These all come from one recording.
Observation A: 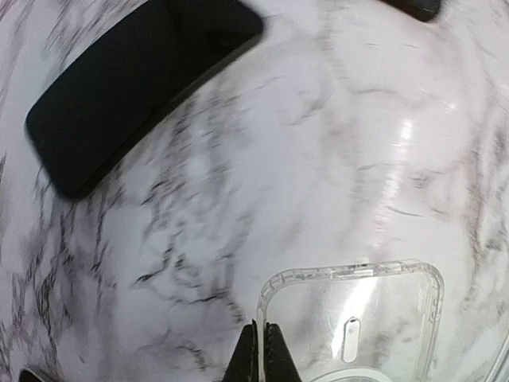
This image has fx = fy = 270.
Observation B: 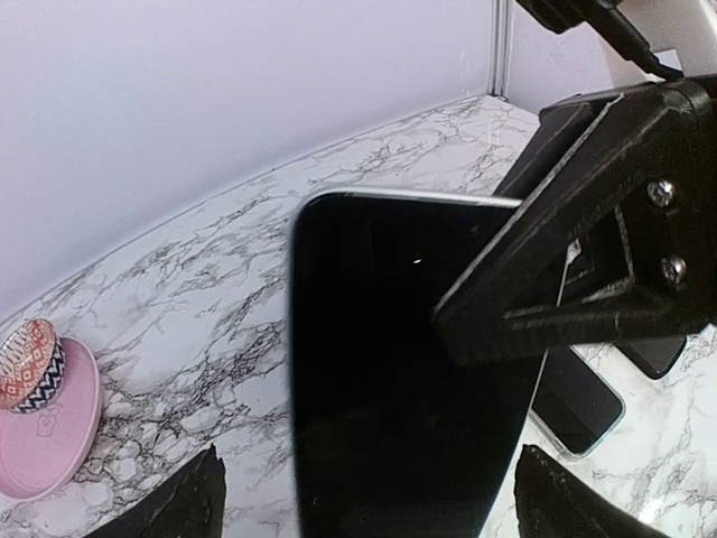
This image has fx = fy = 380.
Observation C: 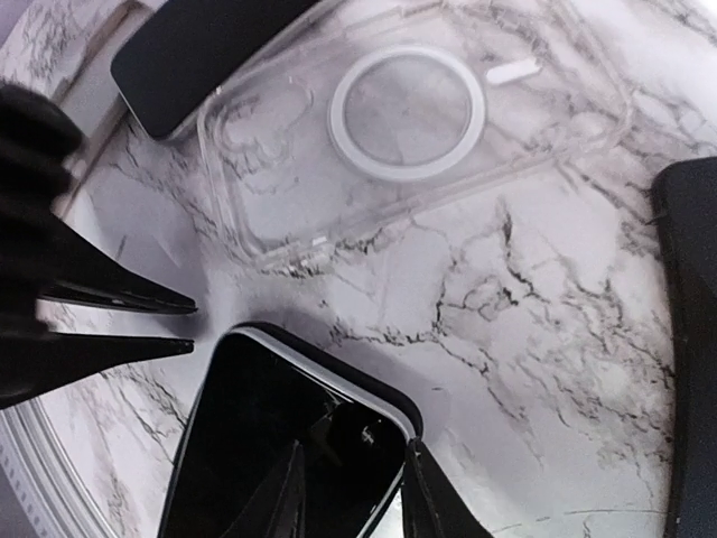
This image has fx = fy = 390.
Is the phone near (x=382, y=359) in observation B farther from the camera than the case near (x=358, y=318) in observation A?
no

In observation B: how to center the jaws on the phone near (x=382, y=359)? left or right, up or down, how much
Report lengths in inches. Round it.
0 inches to the right, then 1 inch up

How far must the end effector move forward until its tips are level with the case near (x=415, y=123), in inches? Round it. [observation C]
3 inches

